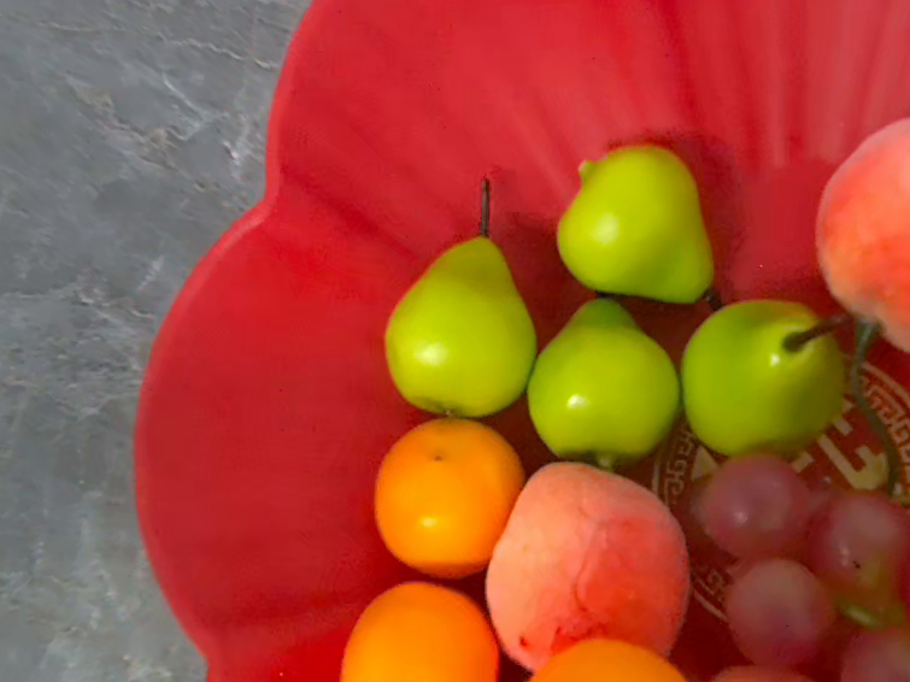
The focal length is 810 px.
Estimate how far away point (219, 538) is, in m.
0.167
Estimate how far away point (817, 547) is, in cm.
14.3
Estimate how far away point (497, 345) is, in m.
0.162
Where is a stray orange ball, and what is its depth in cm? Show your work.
Pixel: (447, 489)
Endpoints: (411, 566), (475, 422)
Span in pixels = √((475 − 411)² + (566 − 422)²) = 158 px
Physical span ≈ 3.1 cm
Depth = focal length × physical span ÷ span in pixels = 810 × 3.1 ÷ 158 = 15.9 cm
